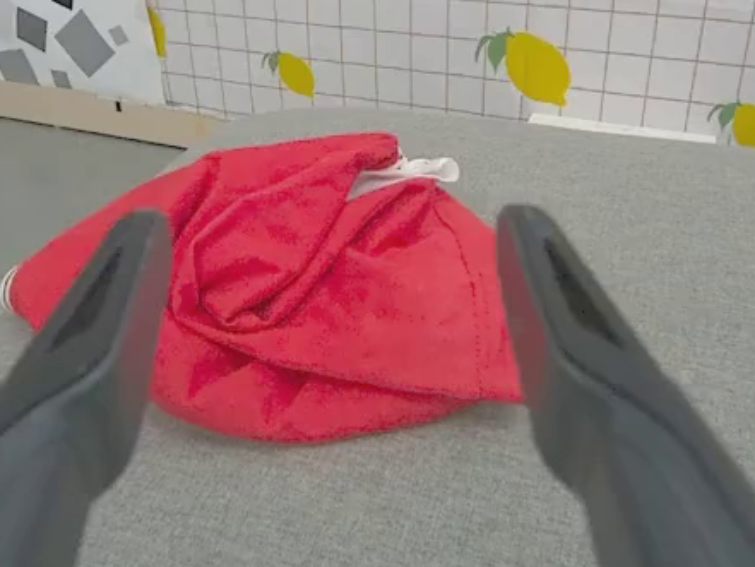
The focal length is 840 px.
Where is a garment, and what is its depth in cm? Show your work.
Location: (307, 300)
Edges: (231, 150), (279, 442)
Apparent size = √((279 - 231)² + (442 - 150)²) = 296 px
True size ≈ 12.6 cm
Distance = focal length × true size / apparent size = 840 × 12.6 / 296 = 35.8 cm
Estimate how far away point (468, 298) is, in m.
0.33
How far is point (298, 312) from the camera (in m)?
0.34
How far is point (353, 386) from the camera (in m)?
0.32
